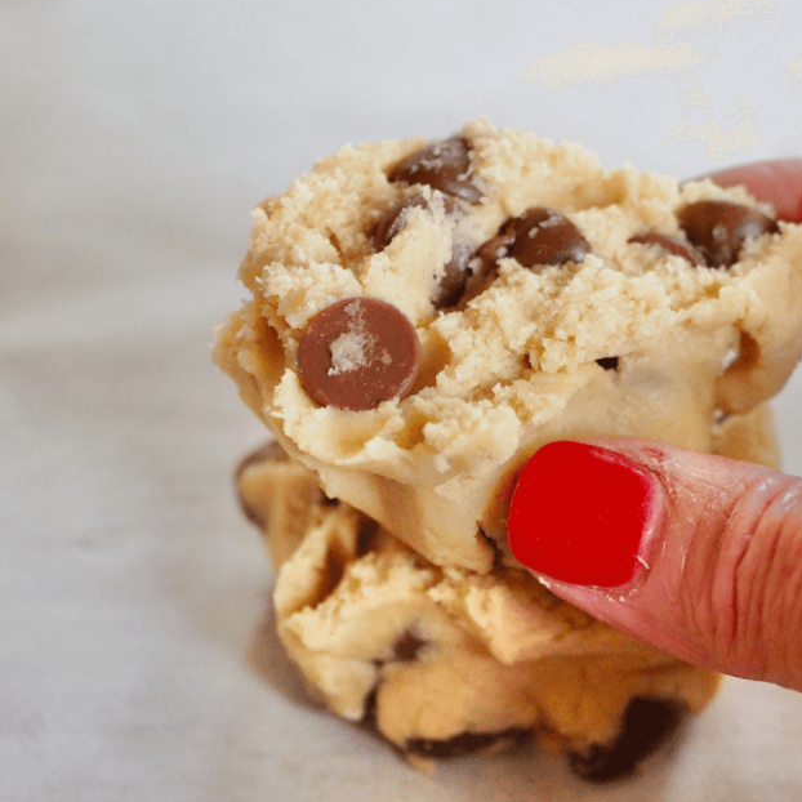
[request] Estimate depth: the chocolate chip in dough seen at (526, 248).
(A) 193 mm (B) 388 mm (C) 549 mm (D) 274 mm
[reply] A
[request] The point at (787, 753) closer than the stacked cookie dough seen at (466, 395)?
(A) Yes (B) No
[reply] B
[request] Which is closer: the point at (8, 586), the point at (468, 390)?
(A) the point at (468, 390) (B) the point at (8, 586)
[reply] A
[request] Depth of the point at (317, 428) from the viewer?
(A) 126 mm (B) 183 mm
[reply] B
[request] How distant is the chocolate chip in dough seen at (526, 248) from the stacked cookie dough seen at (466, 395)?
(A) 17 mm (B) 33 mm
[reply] A
